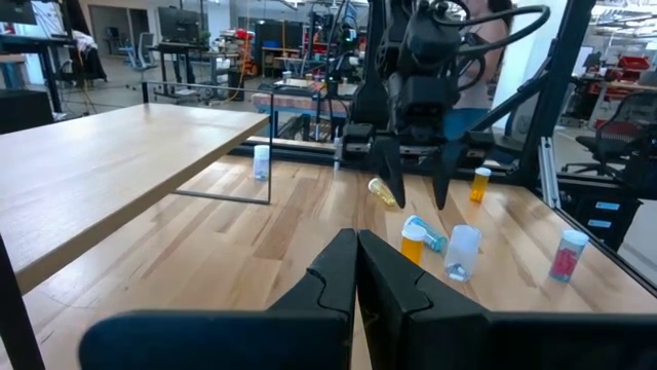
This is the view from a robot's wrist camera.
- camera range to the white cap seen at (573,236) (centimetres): 39
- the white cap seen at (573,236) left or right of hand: right
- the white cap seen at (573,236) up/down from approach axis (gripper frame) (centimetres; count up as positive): -13
